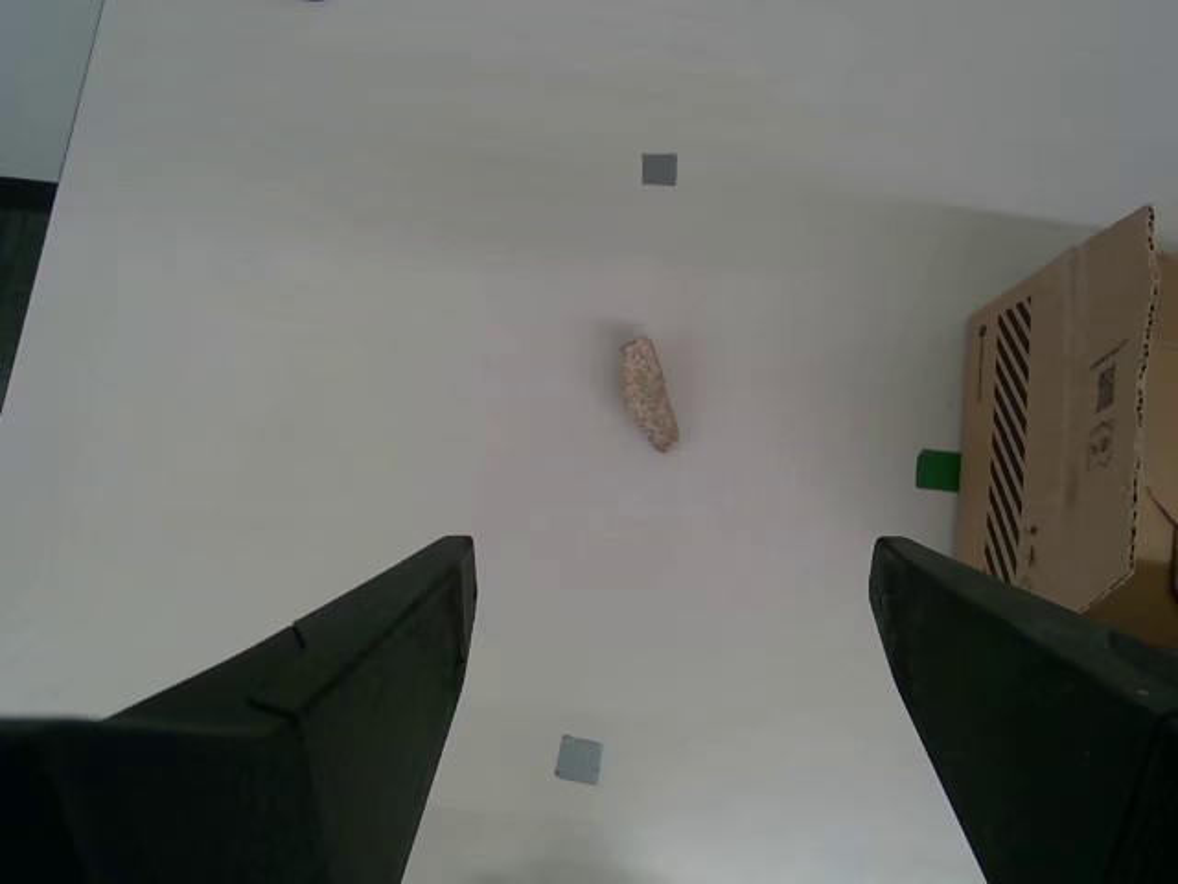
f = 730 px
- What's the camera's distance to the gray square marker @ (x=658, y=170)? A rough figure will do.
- around 47 cm
